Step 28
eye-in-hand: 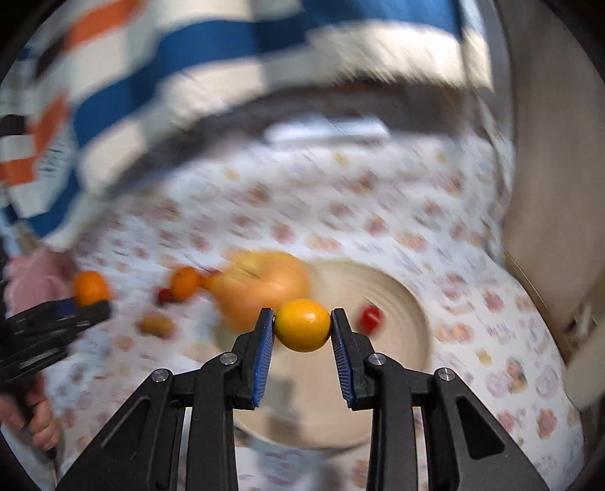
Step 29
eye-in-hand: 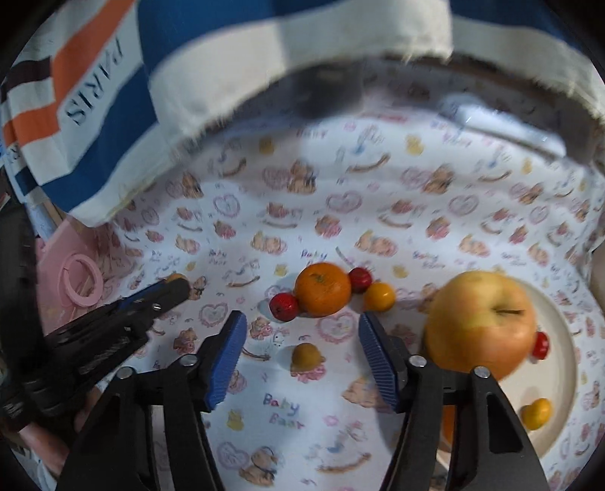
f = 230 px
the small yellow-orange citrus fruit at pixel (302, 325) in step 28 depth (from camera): 0.107 m
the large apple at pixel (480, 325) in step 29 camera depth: 0.100 m
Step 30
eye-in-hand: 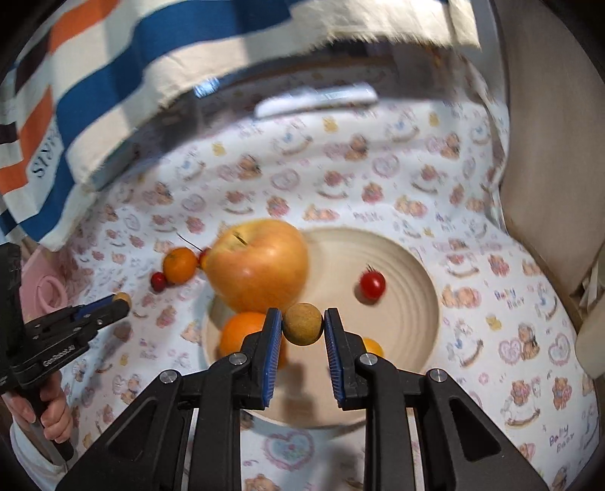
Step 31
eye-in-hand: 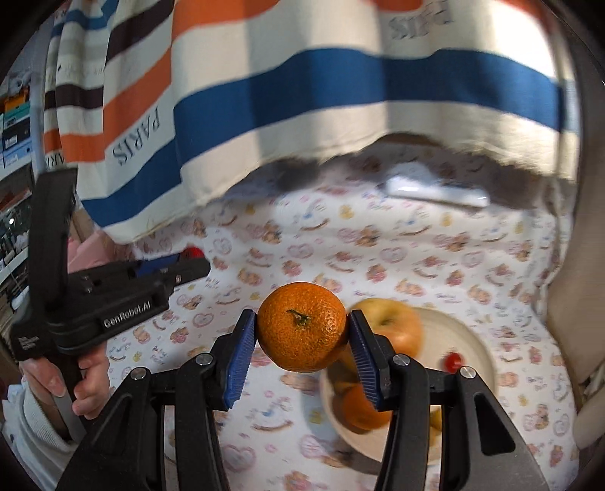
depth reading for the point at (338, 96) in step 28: 0.316 m
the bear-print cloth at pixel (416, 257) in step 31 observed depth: 0.304 m
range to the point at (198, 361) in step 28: 0.206 m
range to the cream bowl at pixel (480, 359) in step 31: 0.189 m
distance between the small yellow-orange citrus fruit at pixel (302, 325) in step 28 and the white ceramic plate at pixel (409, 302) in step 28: 0.139 m
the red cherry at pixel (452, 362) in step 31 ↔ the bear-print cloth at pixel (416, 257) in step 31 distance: 0.158 m
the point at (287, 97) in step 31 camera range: 0.193 m
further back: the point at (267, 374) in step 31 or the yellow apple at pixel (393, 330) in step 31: the point at (267, 374) in step 31
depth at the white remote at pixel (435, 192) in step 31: 0.244 m
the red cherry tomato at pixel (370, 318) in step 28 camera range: 0.195 m
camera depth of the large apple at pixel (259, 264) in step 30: 0.154 m
